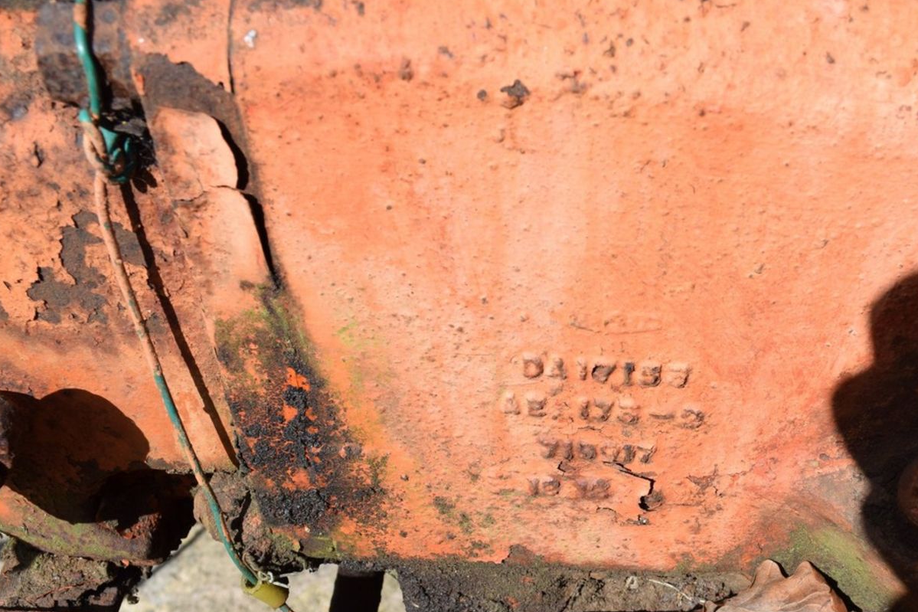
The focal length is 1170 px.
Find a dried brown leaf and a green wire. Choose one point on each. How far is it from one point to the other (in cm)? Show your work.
Dried brown leaf: at (785, 597), depth ≈ 34.1 cm
Green wire: at (207, 480), depth ≈ 35.8 cm
Difference in the image plane ≈ 17.7 cm
Depth difference = 35.8 − 34.1 = 1.7 cm
Distance = √(difference in the image plane² + depth difference²) = √(17.7² + 1.7²) = 17.8 cm
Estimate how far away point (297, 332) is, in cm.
30.7
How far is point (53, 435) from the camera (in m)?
0.345
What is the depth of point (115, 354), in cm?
32.8
